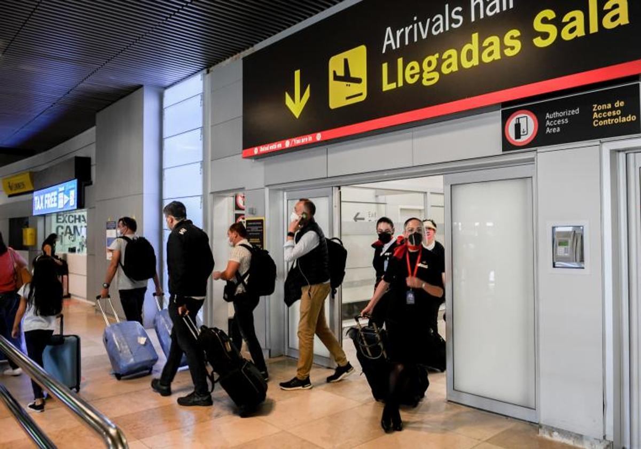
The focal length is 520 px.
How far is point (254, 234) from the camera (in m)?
5.988
